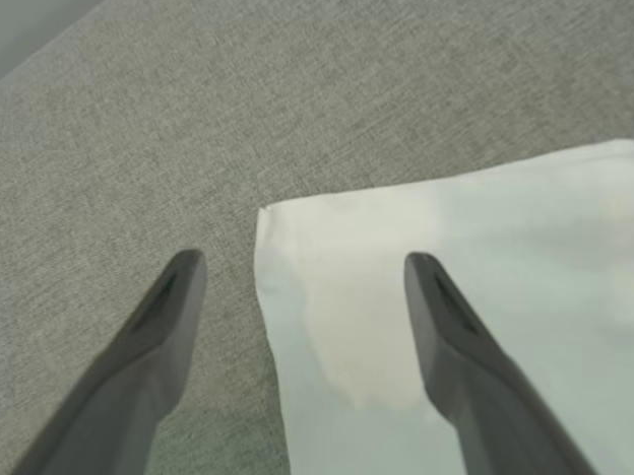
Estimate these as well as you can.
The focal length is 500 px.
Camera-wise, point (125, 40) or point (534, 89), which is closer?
Point (534, 89).

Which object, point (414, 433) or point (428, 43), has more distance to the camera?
Point (428, 43).

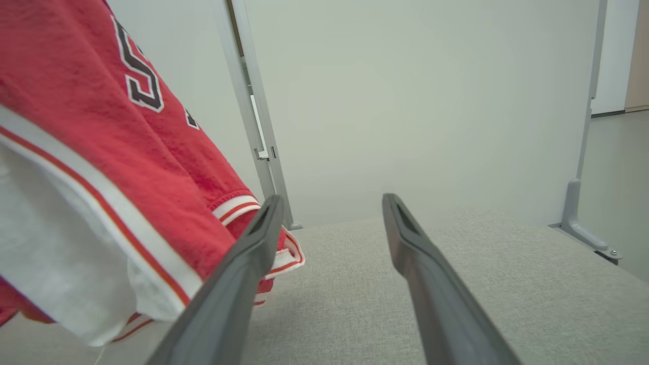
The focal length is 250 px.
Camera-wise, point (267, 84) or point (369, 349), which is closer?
Point (369, 349).

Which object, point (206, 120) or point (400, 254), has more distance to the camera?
Point (206, 120).

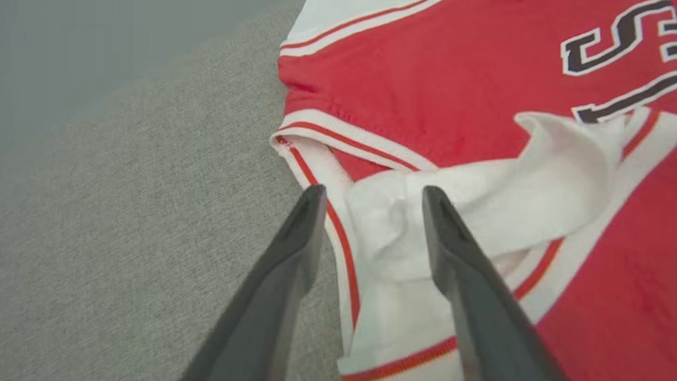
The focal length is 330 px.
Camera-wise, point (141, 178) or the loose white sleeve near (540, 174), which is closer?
The loose white sleeve near (540, 174).

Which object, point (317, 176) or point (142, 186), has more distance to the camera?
Point (142, 186).

